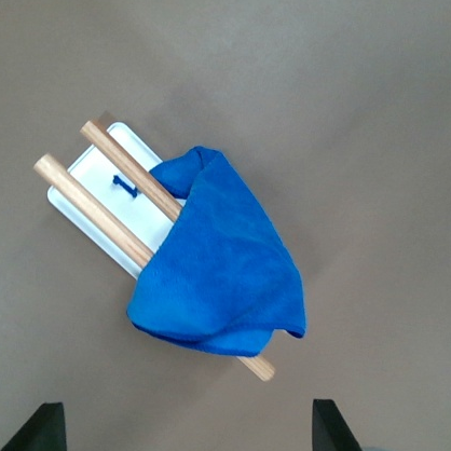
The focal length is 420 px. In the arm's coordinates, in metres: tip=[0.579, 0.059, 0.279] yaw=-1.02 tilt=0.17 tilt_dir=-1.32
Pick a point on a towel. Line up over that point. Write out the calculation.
Towel: pixel (221, 283)
Spot straight below the gripper: (171, 310)
Error right in the picture: about 0.039 m
Error up in the picture: about 0.016 m
Picture right, in the arm's axes = (cos(yaw), sin(yaw)) = (cos(-1.02), sin(-1.02)) = (0.523, -0.852)
Picture up, in the arm's axes = (-sin(yaw), cos(yaw)) = (0.852, 0.523)
Move = error right * picture right + error up * picture up = 0.039 * (0.523, -0.852) + 0.016 * (0.852, 0.523) = (0.034, -0.025) m
New position = tip + move = (0.579, 0.059) + (0.034, -0.025) = (0.613, 0.034) m
Length of the move = sqrt(0.034^2 + (-0.025)^2) = 0.042 m
Already lined up (within 0.02 m)? 0.042 >= 0.02, so no
